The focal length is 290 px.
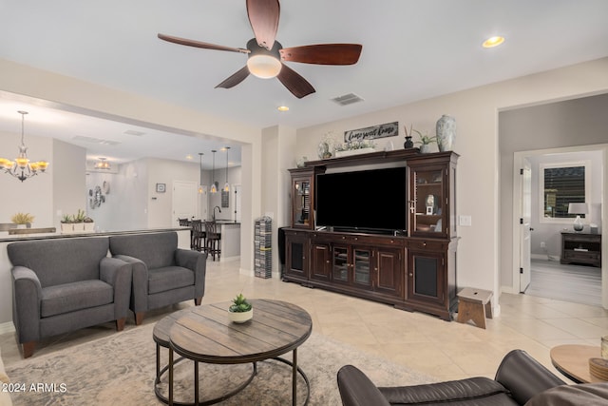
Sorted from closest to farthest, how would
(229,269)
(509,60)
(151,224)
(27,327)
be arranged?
(27,327), (509,60), (229,269), (151,224)

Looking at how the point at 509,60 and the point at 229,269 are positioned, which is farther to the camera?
the point at 229,269

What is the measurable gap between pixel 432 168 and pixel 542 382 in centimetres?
270

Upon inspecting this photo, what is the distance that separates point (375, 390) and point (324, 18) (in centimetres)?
248

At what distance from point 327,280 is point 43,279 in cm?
341

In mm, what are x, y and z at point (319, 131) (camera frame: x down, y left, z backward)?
(-1265, -278, -5227)

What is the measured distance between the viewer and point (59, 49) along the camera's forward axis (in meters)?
2.77

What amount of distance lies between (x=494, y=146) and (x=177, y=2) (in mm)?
3556

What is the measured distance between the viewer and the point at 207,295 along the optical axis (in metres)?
4.29

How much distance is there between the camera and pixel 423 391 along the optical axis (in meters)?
1.41

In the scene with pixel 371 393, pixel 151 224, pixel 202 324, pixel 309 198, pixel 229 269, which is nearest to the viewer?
pixel 371 393

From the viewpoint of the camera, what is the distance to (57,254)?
122 inches

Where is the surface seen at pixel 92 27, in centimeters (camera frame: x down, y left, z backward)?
(-145, 174, -243)

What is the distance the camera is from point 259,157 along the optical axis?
5.55 meters

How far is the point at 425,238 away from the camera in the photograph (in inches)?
142

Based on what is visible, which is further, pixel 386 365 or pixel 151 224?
pixel 151 224

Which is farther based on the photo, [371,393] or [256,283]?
[256,283]

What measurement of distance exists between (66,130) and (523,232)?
27.3 ft

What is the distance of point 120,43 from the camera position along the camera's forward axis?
2.66 meters

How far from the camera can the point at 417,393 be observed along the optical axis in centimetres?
139

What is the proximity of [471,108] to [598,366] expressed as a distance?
3143 mm

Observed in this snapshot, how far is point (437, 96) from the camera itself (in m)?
3.91

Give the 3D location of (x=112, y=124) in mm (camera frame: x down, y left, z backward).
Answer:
(-1410, 3424, -5266)
